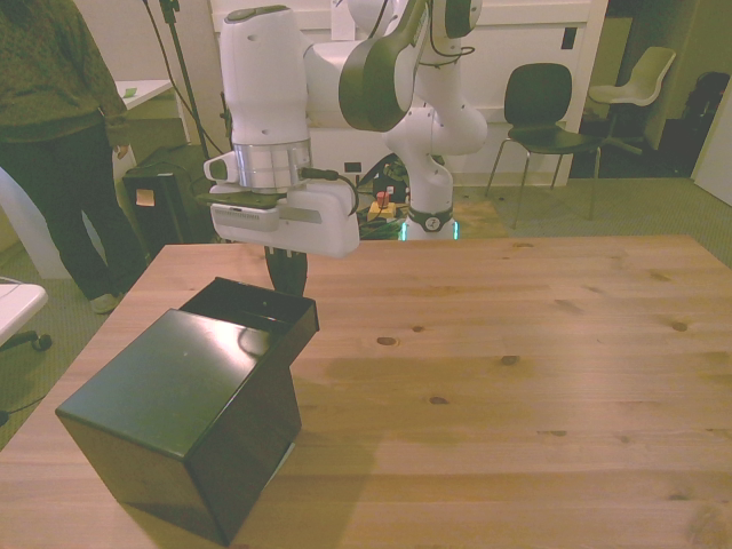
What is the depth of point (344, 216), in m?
0.481
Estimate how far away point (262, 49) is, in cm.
42.9
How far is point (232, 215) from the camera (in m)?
0.553
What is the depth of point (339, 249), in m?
0.492
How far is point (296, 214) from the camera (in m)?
0.506
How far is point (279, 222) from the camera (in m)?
0.519
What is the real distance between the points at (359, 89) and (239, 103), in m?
0.124
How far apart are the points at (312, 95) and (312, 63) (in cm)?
3.3
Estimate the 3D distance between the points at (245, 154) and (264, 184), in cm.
3.6
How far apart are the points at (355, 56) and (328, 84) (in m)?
0.040
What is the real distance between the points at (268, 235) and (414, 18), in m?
0.310
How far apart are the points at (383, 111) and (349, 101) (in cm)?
3.8
